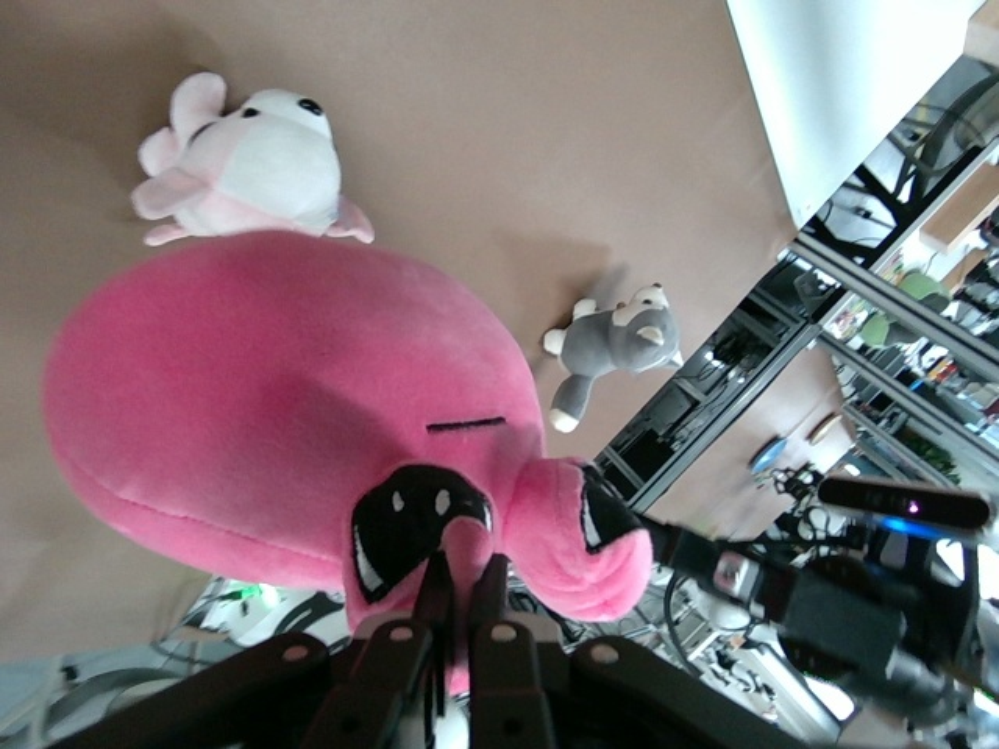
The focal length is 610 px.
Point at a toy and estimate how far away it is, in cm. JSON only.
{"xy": [266, 392], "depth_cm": 17.5}
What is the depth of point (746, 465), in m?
2.463
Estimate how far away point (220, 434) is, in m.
0.171
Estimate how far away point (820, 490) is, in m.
0.349
